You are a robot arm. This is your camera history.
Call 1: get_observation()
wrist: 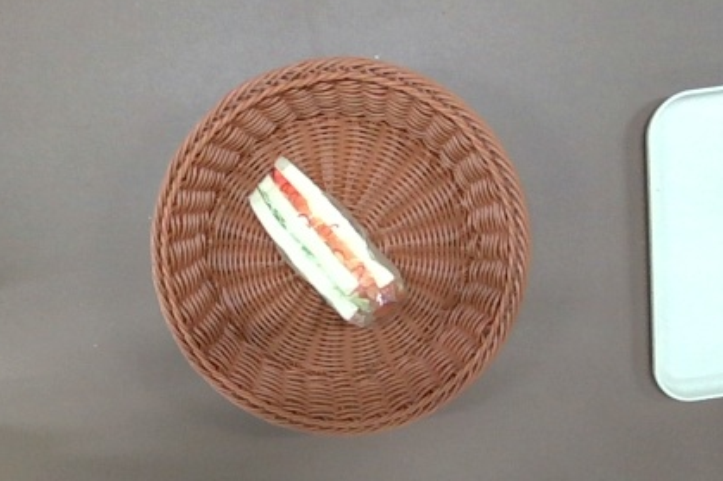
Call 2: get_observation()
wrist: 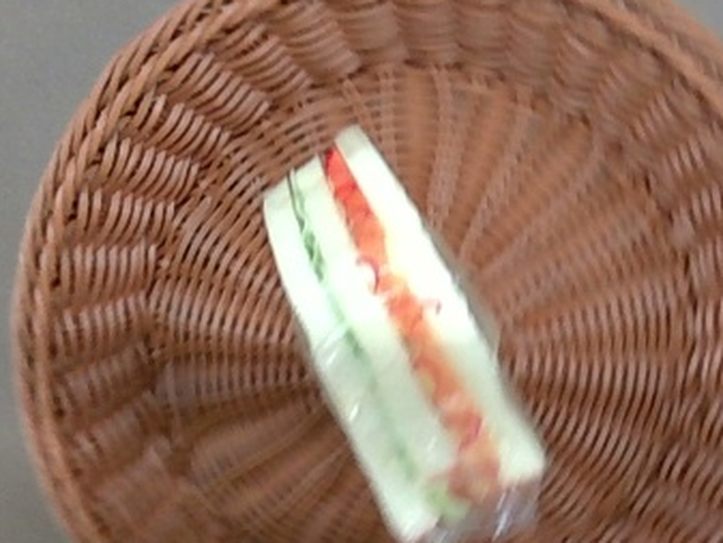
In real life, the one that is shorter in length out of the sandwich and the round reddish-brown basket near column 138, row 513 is the sandwich.
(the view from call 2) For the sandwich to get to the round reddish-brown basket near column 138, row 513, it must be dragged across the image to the left.
